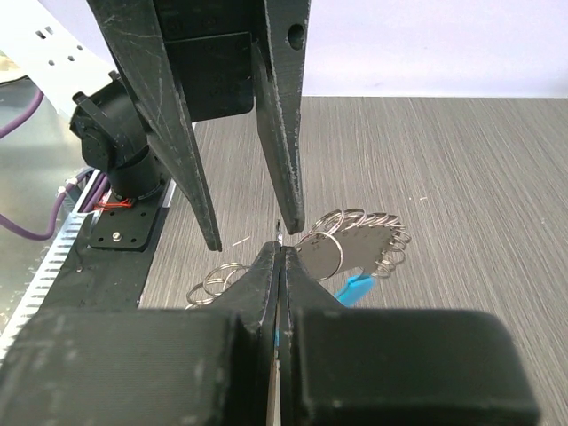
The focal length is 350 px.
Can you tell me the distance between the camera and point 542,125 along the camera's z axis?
0.551 m

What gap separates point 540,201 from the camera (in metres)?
0.448

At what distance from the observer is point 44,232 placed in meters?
0.429

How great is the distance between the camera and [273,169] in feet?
0.536

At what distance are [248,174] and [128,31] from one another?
368 millimetres

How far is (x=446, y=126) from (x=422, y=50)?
163 millimetres

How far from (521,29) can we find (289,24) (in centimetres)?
64.3

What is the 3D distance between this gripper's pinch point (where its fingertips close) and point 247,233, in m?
0.278

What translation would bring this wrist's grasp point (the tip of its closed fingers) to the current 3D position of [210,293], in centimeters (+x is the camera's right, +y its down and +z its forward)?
(-7.6, 6.8, 21.9)

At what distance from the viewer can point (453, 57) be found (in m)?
0.620

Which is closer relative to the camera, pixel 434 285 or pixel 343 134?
pixel 434 285

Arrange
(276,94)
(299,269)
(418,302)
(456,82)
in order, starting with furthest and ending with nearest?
(456,82), (418,302), (276,94), (299,269)

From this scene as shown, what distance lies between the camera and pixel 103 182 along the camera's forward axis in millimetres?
484

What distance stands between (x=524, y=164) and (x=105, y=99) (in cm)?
55.0

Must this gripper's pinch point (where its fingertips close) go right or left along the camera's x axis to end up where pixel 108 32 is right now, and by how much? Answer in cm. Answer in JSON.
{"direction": "left", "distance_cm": 5.8}

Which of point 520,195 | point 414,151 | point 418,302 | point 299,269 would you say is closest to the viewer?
point 299,269

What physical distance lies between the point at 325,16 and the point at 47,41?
41.9cm

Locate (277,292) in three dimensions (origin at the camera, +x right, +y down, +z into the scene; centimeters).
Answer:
(-0.2, 2.2, 9.4)

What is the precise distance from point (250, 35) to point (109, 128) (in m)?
0.255

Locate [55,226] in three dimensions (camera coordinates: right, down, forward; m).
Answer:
(-0.290, 0.018, 0.434)

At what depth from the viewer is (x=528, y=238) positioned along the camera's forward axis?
0.412 metres

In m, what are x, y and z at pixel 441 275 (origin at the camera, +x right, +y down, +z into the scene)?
(0.172, 0.070, 0.382)

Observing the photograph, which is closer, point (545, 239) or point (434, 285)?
point (434, 285)

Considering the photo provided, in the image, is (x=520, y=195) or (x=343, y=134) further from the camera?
(x=343, y=134)

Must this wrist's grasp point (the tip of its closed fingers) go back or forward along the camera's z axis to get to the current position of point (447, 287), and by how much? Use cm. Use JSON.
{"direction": "forward", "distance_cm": 22.3}

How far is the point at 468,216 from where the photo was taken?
0.435m

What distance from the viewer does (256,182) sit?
1.573 ft
